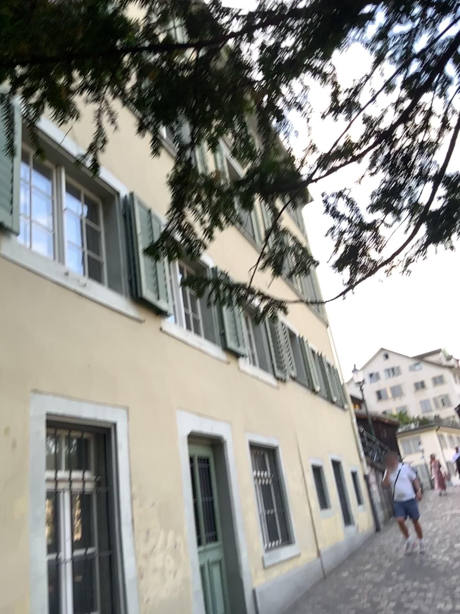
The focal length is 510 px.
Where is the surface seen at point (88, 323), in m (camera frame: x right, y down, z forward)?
(-1.19, 0.15, 4.28)

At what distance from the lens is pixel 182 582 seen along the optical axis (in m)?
4.52

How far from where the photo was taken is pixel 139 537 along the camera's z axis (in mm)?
4160

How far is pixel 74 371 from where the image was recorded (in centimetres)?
395

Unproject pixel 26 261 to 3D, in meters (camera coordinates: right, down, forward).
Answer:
(-1.49, -0.32, 3.73)

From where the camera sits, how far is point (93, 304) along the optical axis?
4.41m

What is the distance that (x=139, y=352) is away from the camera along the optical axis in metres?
4.94

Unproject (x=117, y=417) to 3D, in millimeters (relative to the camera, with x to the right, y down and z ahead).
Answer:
(-940, 927, 4246)

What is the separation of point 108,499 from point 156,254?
3359 millimetres

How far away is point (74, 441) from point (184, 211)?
3.22 meters

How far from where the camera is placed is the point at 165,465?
15.6 feet

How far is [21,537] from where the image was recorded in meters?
3.05

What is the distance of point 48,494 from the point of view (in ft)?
11.9

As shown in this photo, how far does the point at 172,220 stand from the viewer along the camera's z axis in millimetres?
1200
